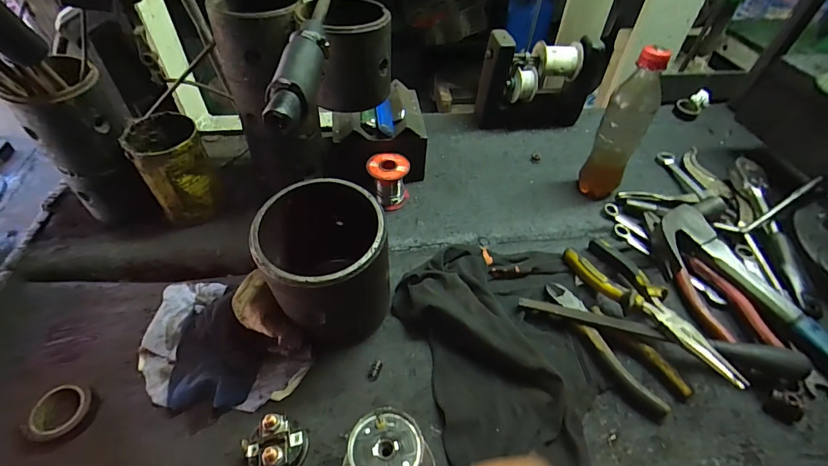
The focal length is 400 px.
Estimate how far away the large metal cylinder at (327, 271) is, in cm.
37.9
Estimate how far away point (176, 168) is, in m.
0.434
